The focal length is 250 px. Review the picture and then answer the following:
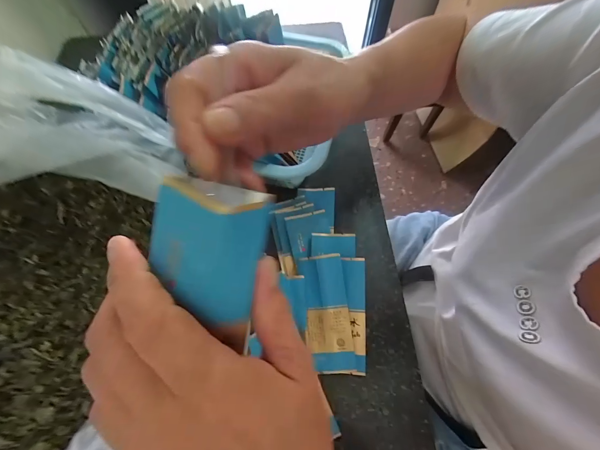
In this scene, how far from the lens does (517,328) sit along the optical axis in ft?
0.684

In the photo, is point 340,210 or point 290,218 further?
point 340,210

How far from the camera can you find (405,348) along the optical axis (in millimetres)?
297

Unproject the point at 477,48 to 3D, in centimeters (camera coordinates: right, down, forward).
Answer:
(17.5, -17.3, 25.1)

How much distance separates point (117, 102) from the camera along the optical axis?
23.4 cm

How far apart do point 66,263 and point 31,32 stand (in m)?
0.525

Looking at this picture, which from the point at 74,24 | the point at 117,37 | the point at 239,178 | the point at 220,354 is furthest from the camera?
the point at 74,24

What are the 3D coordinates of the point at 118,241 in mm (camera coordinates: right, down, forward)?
(-82, 7, 115)

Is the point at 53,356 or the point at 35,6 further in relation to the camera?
the point at 35,6

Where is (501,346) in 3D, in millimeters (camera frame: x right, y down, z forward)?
(169, 102, 213)

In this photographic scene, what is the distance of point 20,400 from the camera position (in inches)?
6.67

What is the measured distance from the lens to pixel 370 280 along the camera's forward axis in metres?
0.331

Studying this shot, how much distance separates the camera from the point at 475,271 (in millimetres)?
253

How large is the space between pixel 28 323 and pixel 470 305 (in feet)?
1.285

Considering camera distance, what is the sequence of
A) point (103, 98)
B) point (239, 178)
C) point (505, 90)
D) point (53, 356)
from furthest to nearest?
point (505, 90)
point (103, 98)
point (53, 356)
point (239, 178)

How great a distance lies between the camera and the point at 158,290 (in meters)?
0.105

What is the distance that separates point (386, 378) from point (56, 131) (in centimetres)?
43.4

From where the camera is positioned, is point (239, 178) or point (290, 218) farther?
point (290, 218)

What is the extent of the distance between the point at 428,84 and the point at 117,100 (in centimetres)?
32.1

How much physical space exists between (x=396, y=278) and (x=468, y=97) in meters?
0.226

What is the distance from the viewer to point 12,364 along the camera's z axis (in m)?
0.187

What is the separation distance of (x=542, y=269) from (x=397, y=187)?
1.106 metres

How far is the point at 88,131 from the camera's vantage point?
0.258 m
